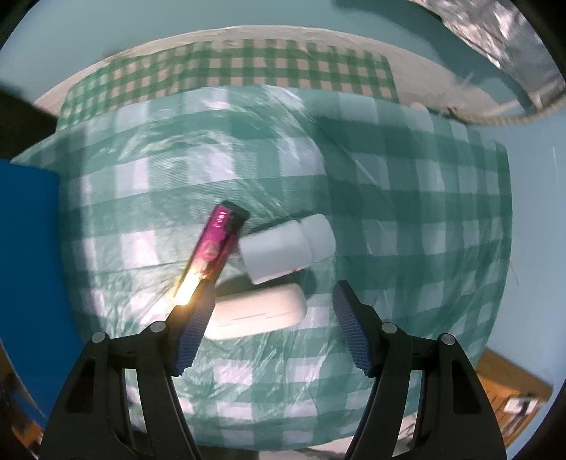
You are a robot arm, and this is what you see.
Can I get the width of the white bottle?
1.2 inches
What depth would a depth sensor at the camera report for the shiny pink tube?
5.6 inches
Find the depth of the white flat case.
4.8 inches
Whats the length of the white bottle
2.2 inches
